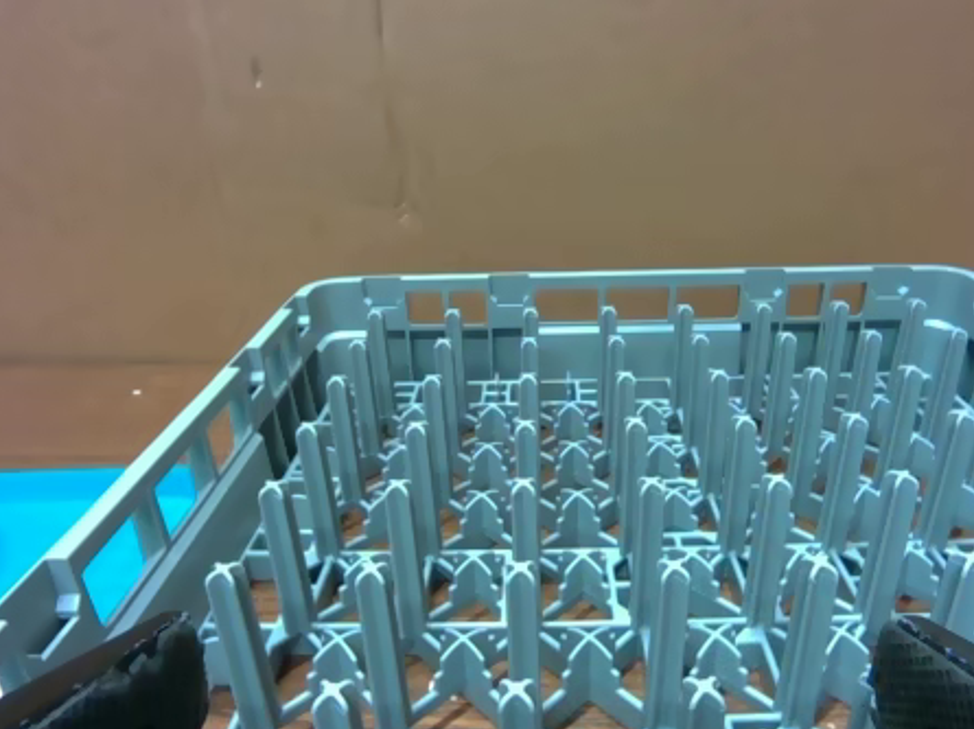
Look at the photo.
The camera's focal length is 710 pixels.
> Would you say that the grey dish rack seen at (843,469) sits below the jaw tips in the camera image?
nope
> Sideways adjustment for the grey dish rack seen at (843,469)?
right by 14.9 cm
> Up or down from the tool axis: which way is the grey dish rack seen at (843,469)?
down
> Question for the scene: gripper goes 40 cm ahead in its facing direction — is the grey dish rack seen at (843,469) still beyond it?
nope
